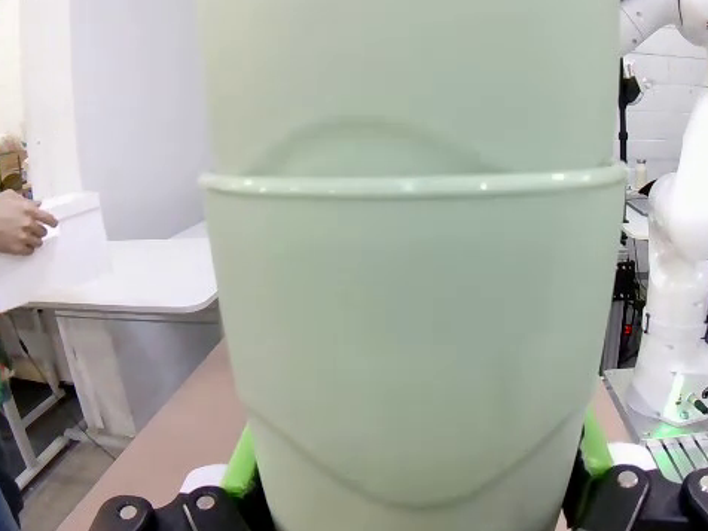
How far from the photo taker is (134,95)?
7.159 ft

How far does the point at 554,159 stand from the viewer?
0.06m

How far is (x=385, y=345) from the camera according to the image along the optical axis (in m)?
0.07

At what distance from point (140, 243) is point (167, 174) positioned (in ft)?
2.83

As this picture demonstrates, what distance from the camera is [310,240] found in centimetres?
6.6

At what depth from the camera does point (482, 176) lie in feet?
0.20

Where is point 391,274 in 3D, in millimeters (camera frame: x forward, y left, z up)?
(65, -5, -1)

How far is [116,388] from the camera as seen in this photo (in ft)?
6.83

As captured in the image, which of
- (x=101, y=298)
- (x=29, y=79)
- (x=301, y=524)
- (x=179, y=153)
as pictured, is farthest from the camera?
(x=179, y=153)

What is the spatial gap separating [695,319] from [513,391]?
86.3 centimetres

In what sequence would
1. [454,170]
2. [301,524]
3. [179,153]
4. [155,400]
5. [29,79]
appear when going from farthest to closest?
[179,153], [155,400], [29,79], [301,524], [454,170]

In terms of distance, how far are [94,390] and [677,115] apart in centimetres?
389.5

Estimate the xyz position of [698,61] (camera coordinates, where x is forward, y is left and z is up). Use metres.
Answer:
(3.098, -2.446, 1.437)

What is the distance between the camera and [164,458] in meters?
0.59

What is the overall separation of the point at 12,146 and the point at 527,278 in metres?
2.99

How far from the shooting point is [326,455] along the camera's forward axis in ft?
0.26

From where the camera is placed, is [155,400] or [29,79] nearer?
[29,79]

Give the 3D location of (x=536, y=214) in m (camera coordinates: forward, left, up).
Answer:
(0.063, -0.022, 0.006)

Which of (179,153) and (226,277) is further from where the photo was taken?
(179,153)

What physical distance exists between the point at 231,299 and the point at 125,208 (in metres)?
2.28

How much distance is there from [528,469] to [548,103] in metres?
0.06

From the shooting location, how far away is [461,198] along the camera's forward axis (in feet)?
0.20

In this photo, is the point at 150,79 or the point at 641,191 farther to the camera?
the point at 641,191
